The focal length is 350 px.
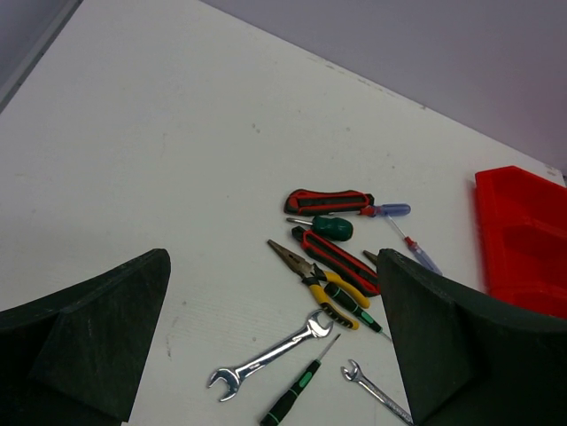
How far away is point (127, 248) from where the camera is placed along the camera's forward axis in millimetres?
394

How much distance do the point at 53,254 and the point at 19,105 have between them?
0.650ft

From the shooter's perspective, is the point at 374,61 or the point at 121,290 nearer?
the point at 121,290

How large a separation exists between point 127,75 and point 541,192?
0.778 m

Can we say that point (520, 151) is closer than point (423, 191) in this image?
No

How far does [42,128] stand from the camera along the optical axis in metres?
0.413

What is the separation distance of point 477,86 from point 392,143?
23.3 centimetres

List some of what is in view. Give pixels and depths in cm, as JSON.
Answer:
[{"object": "small wrench", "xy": [372, 389], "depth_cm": 43.5}, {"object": "silver wrench", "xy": [269, 355], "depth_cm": 40.2}, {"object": "green-black screwdriver", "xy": [292, 398], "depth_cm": 38.5}]

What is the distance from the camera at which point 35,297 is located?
341 mm

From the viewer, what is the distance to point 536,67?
0.651 meters

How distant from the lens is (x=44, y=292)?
346 millimetres

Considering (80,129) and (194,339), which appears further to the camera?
(80,129)

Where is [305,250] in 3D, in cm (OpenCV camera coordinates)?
(2.7, 4.5, 47.8)

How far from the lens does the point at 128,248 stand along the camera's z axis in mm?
395

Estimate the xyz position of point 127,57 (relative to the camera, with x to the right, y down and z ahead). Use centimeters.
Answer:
(-23.3, -23.6, 50.4)

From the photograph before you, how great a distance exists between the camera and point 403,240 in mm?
563

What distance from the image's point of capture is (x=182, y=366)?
0.366 metres

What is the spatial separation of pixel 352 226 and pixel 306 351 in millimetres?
183
